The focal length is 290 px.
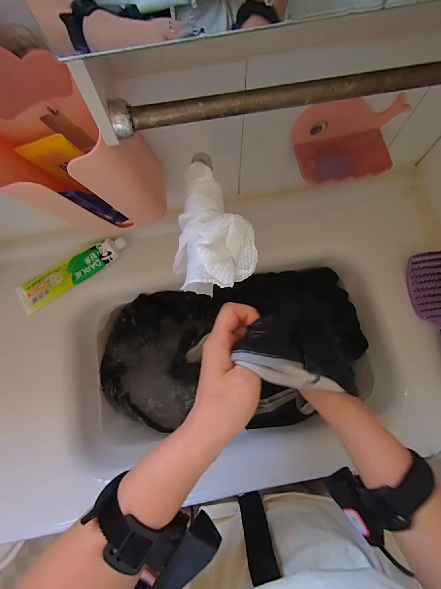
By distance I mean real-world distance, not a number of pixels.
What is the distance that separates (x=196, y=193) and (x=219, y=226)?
52mm

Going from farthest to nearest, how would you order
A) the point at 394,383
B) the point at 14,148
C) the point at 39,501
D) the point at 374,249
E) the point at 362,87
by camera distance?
the point at 374,249 → the point at 394,383 → the point at 39,501 → the point at 14,148 → the point at 362,87

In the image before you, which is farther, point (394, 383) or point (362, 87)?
point (394, 383)

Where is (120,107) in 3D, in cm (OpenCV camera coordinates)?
(-8.4, -15.7, 24.6)

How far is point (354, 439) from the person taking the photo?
0.306 meters

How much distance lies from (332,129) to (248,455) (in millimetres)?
515

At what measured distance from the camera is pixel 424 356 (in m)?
0.480

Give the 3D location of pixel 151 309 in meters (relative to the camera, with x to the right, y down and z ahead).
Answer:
(-0.131, 0.029, 0.558)

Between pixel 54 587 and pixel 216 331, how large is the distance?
8.96 inches

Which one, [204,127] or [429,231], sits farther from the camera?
[429,231]

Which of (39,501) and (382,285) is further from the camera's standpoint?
(382,285)

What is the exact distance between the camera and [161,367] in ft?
1.796

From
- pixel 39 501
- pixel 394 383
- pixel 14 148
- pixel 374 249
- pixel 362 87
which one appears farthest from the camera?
pixel 374 249

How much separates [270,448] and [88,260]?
1.459ft

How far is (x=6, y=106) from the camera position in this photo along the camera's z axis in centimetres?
27.5

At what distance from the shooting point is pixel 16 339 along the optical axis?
494 millimetres

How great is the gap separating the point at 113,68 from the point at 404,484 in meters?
0.493

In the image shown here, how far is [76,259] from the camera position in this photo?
520 mm

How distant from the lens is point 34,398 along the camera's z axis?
1.554ft

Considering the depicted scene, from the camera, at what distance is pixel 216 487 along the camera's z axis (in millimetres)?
467

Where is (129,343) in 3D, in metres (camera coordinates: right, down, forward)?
(-0.172, 0.092, 0.553)

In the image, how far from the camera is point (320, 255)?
57.7 centimetres

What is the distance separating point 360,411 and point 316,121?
0.376 metres
